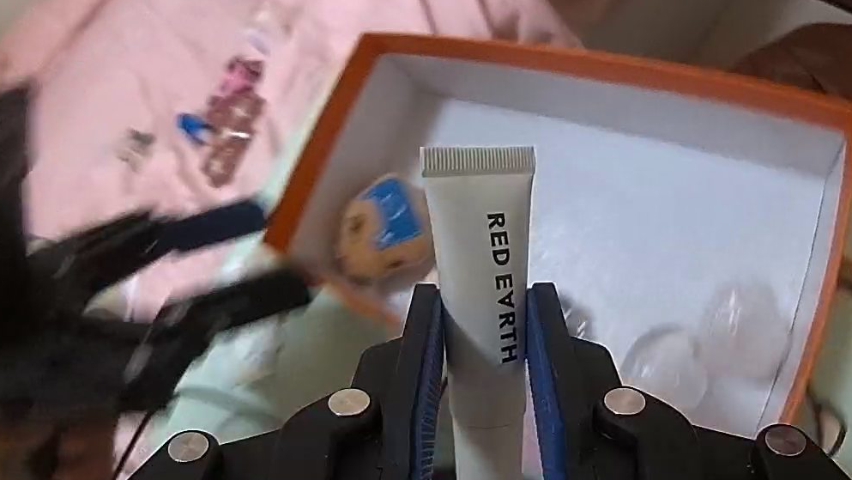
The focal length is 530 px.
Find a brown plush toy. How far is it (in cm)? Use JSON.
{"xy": [384, 229], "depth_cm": 25.9}
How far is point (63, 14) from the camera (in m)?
1.081
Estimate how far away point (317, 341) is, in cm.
28.2
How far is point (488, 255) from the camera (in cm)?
10.6
